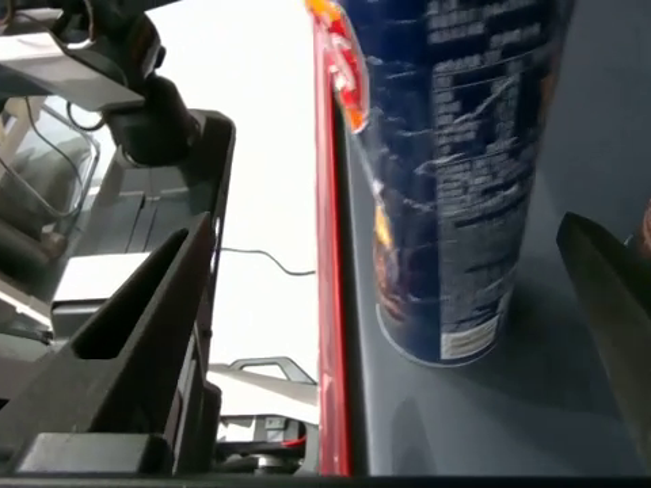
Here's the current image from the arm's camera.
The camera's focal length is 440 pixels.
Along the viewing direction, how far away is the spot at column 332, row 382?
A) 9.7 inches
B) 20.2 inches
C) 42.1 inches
A
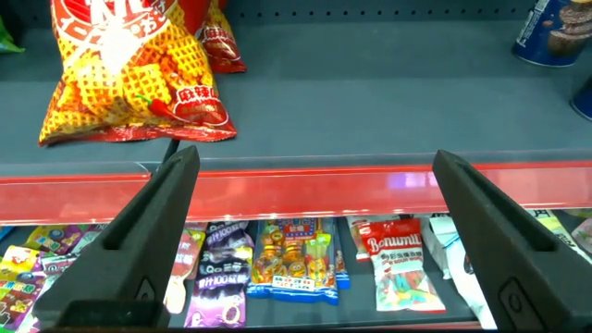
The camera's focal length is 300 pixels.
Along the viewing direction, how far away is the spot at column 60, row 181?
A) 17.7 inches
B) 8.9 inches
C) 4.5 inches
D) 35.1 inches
B
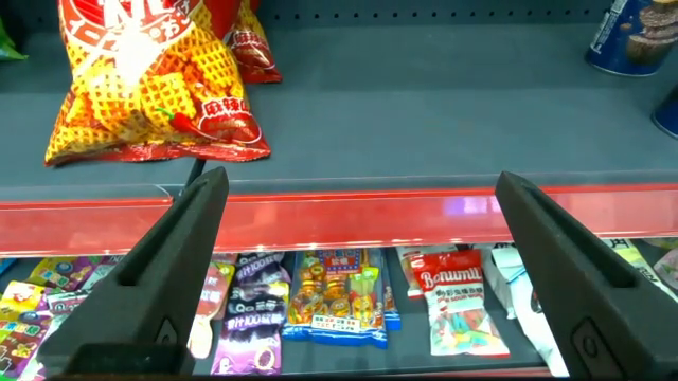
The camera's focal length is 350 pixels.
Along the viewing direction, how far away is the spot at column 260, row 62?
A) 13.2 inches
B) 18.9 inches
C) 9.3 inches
A
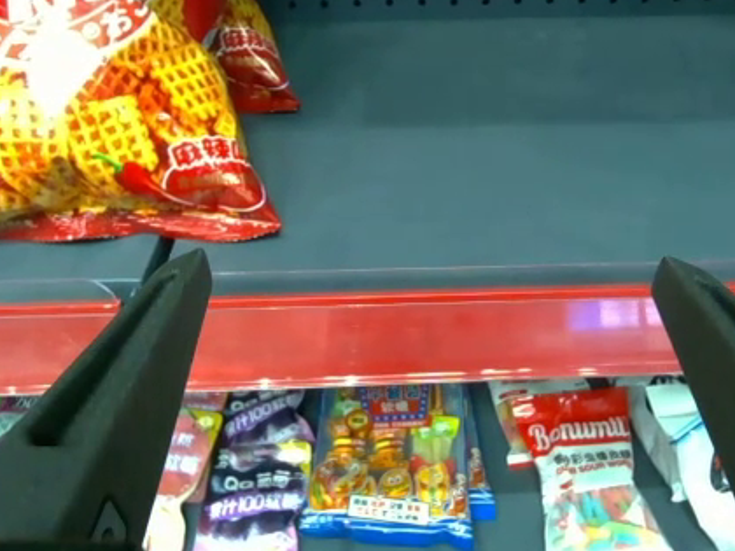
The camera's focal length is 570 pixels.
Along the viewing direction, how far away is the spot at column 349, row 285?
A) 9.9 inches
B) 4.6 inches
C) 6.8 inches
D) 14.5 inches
A
